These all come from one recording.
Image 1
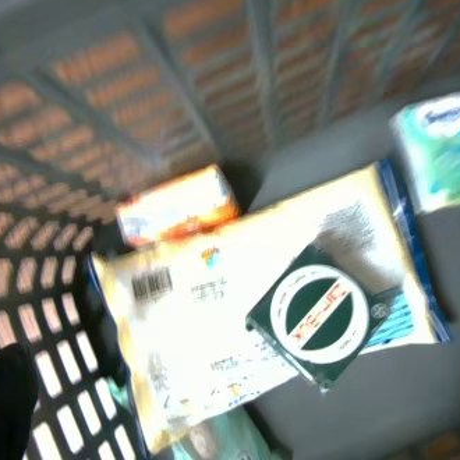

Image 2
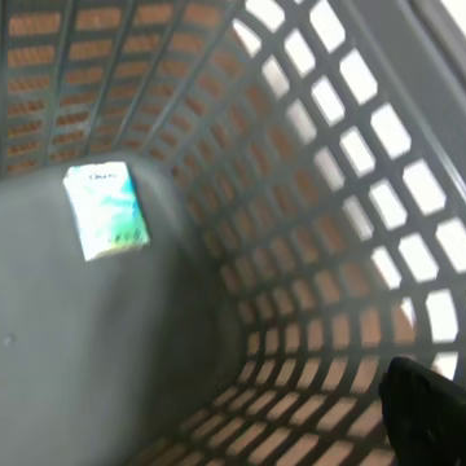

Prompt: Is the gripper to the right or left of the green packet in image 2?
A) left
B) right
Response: B

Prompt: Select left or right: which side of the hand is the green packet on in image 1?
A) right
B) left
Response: A

